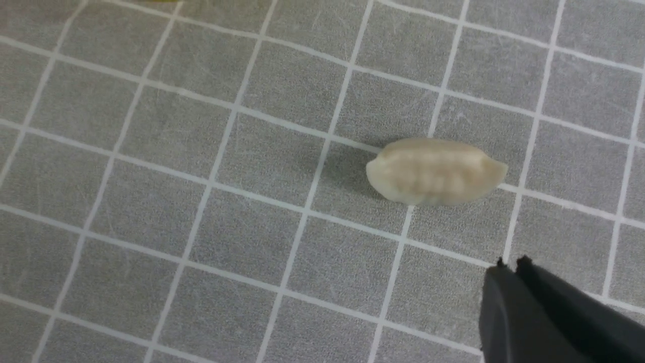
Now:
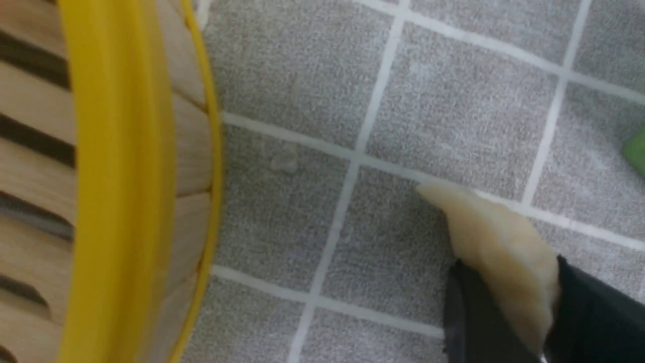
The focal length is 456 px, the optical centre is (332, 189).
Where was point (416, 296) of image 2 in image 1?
out of view
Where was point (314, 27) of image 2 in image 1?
out of view
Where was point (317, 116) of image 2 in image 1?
out of view
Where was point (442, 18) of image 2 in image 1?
out of view
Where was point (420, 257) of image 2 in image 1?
out of view
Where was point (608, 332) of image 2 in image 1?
on the gripper
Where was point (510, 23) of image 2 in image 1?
out of view
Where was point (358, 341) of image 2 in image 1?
out of view
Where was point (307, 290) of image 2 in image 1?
out of view
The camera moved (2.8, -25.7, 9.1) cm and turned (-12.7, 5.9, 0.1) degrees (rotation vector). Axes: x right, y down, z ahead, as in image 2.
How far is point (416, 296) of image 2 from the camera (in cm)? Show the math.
In image 1: out of view, so can't triangulate
Estimated depth ≈ 12.6 cm
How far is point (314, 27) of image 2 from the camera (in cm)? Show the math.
In image 1: out of view, so can't triangulate
Estimated depth ≈ 12.0 cm
